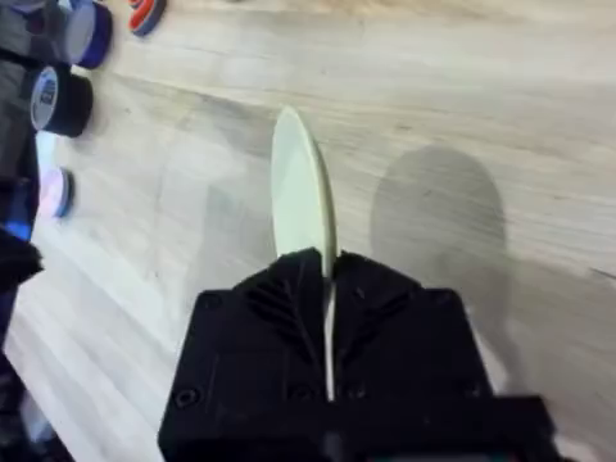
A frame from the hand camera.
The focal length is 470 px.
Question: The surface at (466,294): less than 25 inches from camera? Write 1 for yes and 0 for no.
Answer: 1

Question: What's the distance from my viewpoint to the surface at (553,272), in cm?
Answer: 27.3 centimeters

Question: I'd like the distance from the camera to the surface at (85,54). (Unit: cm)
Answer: 66.8 centimeters

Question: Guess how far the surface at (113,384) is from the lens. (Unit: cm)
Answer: 58.4 centimeters

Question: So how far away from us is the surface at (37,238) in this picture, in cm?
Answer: 78.0 centimeters

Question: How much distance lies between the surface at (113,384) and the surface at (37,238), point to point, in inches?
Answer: 13.1 inches

